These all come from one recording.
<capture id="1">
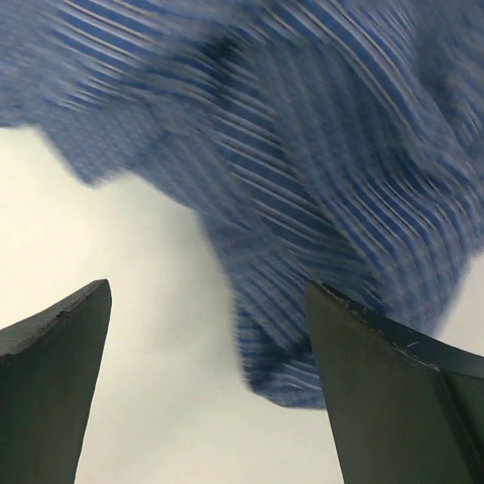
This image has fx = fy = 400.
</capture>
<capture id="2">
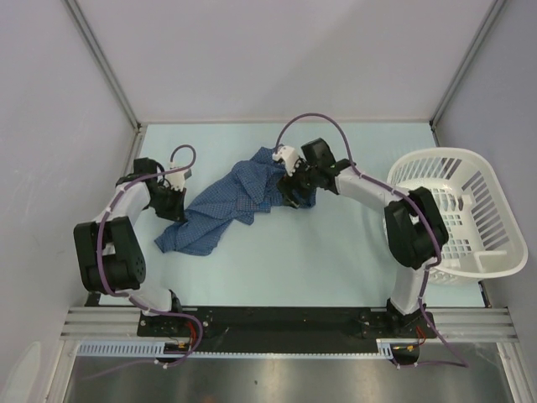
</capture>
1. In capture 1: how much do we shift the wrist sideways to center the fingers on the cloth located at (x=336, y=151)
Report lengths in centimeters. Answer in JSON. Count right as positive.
{"right_cm": 6}
